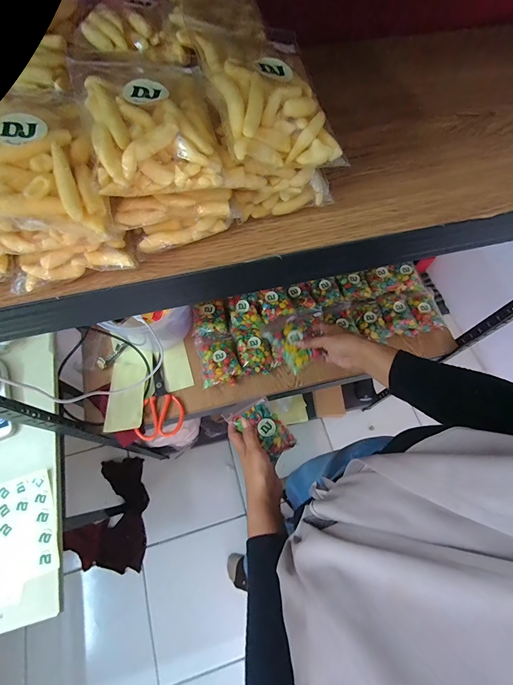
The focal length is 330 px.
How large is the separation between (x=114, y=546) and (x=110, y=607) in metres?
0.184

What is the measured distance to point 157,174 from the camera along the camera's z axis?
216 millimetres

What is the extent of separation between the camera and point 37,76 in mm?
252

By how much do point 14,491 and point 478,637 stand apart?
0.709 m

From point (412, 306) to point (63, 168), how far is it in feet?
2.583

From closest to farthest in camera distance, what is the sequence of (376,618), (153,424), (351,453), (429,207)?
(376,618), (429,207), (351,453), (153,424)

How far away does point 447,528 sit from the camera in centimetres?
21.2

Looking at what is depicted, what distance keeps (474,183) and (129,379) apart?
712 mm

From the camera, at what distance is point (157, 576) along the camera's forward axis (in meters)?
1.166

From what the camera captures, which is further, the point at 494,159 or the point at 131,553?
the point at 131,553

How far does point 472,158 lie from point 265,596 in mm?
539

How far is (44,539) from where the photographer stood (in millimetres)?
564

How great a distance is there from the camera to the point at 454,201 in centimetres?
30.8

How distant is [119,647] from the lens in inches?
42.51

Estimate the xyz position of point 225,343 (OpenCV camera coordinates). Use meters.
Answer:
(-0.074, 0.003, 0.779)

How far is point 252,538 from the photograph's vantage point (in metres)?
0.430

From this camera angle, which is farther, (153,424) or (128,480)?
(128,480)

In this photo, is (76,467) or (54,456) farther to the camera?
(76,467)

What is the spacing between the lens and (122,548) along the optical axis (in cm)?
117.1

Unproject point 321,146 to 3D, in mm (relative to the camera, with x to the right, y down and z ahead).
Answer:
(47, -140, 233)

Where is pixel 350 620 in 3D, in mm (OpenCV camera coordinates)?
(62, 183, 214)

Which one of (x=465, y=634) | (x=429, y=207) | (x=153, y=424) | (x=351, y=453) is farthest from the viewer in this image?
(x=153, y=424)

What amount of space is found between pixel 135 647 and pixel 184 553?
0.960ft
